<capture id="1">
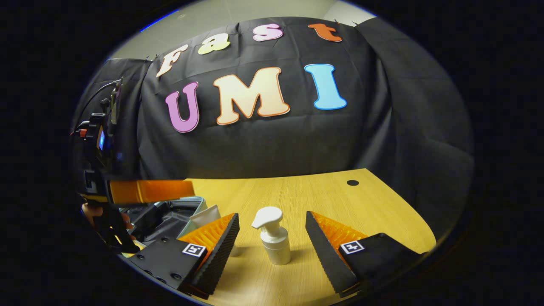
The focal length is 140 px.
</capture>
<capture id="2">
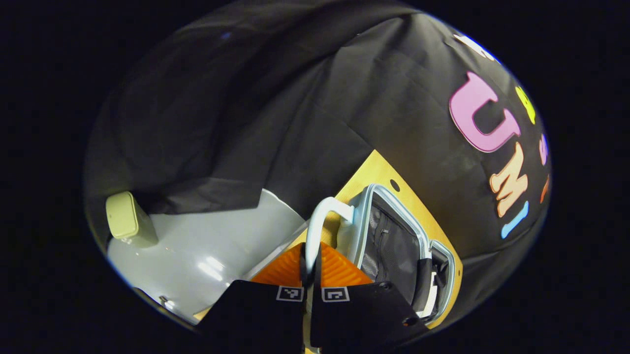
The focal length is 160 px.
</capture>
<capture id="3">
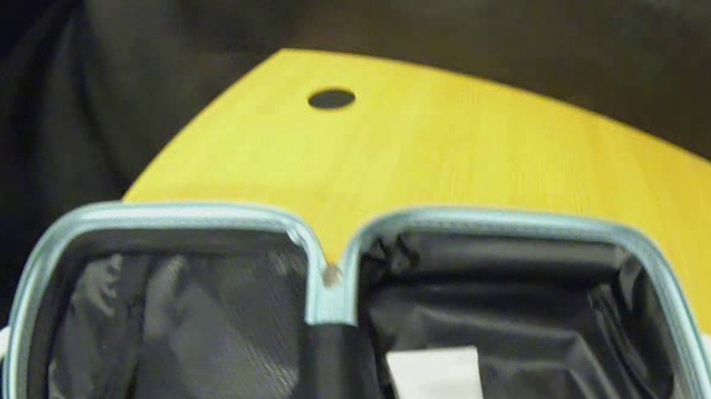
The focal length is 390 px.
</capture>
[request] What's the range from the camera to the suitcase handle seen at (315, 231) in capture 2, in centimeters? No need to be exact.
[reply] about 13 centimeters
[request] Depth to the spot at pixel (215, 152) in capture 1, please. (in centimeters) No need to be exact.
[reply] about 70 centimeters
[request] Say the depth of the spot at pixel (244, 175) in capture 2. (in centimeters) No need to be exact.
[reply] about 71 centimeters
